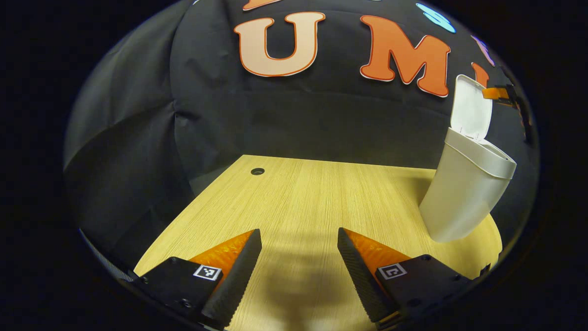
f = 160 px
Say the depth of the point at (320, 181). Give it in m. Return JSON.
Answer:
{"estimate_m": 0.473}
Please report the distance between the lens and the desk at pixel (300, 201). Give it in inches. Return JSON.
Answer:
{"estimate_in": 15.6}
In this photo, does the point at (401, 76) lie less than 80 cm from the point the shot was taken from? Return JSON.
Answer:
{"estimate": true}
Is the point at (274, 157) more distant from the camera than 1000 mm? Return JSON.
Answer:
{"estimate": false}
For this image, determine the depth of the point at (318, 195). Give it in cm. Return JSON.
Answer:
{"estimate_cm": 41.7}
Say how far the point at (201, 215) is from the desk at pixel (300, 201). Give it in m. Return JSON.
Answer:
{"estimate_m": 0.260}
